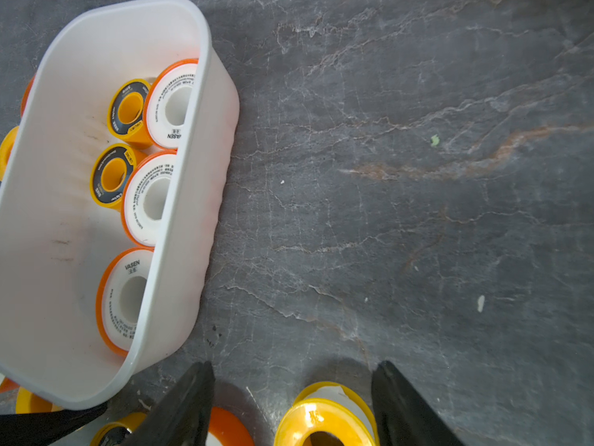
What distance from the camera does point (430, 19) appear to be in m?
0.19

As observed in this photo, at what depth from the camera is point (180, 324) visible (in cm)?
17.1

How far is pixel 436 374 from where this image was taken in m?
0.15

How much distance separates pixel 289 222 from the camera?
0.634 ft

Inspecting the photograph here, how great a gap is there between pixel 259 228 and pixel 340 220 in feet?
0.20

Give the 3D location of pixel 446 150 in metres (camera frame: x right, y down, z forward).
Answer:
(0.095, -0.043, 0.172)

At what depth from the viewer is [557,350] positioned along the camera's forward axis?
140 millimetres

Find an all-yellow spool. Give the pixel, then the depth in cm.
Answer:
(327,427), 14.1 cm

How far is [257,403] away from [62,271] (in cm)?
19.3

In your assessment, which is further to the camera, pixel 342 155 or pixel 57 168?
pixel 57 168

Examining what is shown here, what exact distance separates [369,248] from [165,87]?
200 mm

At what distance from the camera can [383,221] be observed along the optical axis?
17.5 cm

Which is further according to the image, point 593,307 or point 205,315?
point 205,315

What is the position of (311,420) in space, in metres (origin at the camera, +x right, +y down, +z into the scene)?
(0.008, 0.100, 0.144)

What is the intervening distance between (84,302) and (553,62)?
384 millimetres

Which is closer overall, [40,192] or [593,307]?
[593,307]

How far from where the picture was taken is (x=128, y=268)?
0.20 metres

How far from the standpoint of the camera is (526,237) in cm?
15.2
